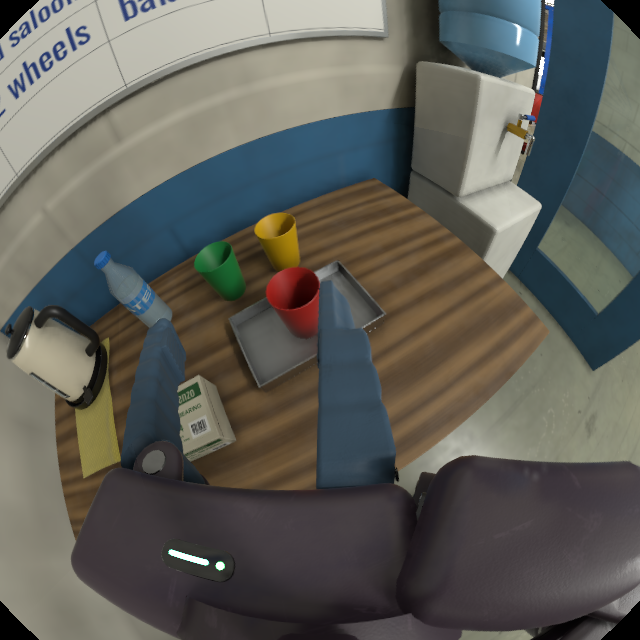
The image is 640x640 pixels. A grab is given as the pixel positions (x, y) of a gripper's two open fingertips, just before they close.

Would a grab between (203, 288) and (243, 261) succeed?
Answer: Yes

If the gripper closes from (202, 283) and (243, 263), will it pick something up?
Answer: Yes

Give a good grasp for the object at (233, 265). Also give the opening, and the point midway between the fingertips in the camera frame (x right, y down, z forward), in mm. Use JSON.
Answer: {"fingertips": [[203, 288], [244, 262]], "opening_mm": 86, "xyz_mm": [-166, -77, 417]}

